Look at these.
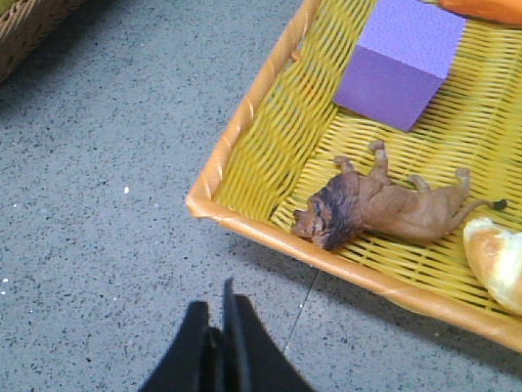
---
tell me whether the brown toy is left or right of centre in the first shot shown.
right
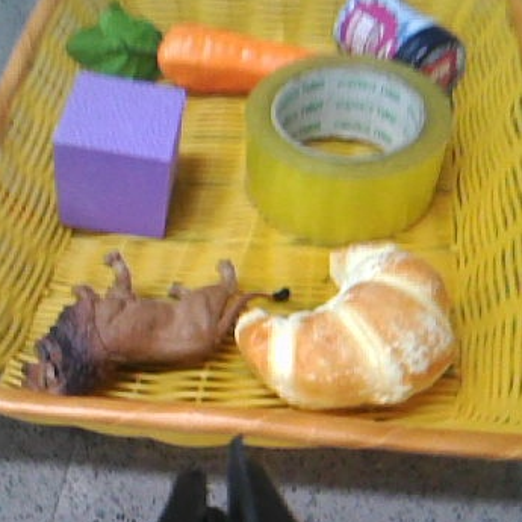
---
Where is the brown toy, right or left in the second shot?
left
